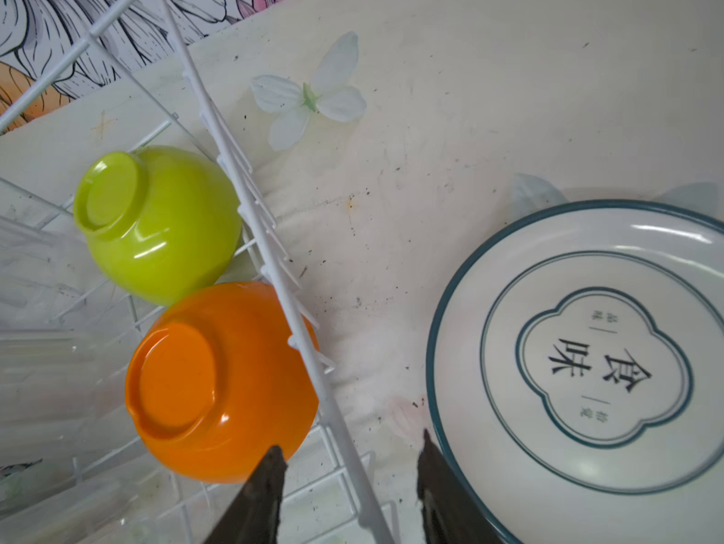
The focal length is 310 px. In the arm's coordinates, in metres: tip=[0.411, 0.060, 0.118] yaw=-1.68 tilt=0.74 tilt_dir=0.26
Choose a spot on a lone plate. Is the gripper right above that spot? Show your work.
Lone plate: at (608, 357)
Going straight down, the gripper lands at: (400, 408)
Error right in the picture ≈ 0.112 m
Error up in the picture ≈ 0.029 m
Picture right, in the arm's axes = (cos(yaw), sin(yaw)) = (cos(-1.68), sin(-1.68)) = (-0.109, -0.994)
Picture up, in the arm's axes = (-sin(yaw), cos(yaw)) = (0.994, -0.109)
Move = error right · picture right + error up · picture up = 0.112 · (-0.109, -0.994) + 0.029 · (0.994, -0.109) = (0.017, -0.114) m
Target = tip + move = (0.411, 0.060) + (0.017, -0.114) = (0.428, -0.054) m
Length of the move = √(0.017² + (-0.114)²) = 0.115 m
Lined up (within 0.02 m)? 0.115 ≥ 0.02, so no
